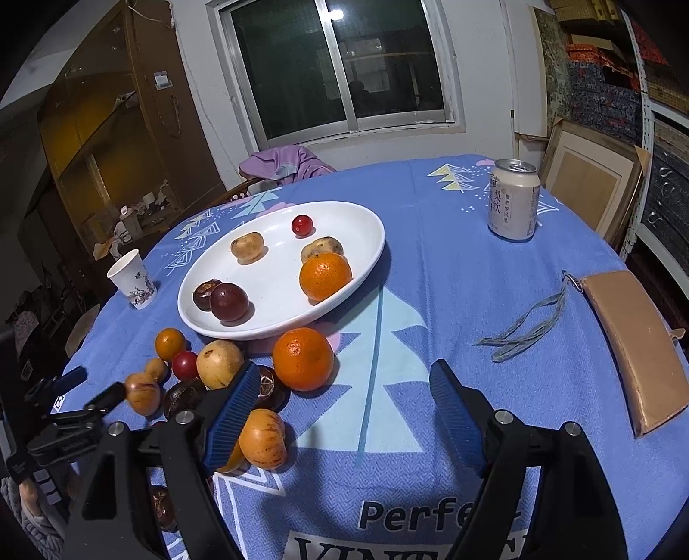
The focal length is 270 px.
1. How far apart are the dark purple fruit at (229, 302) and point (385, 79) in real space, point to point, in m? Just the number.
1.438
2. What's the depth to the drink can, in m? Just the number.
0.241
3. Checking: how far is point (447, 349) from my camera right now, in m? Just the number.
0.191
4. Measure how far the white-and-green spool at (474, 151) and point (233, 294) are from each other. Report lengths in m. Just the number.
not in the image
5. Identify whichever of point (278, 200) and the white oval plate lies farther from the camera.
point (278, 200)
